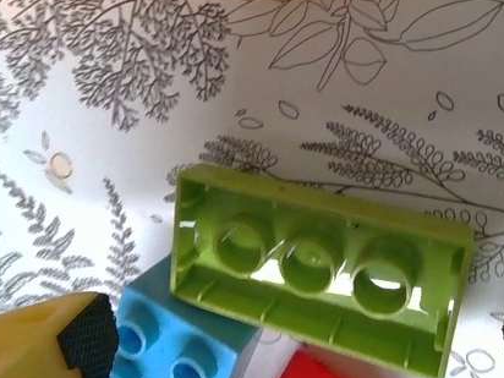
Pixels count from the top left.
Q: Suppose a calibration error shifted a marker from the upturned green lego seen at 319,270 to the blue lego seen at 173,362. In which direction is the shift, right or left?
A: Left.
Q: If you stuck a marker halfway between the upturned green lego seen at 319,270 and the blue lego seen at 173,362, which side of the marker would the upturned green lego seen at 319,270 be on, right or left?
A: Right.
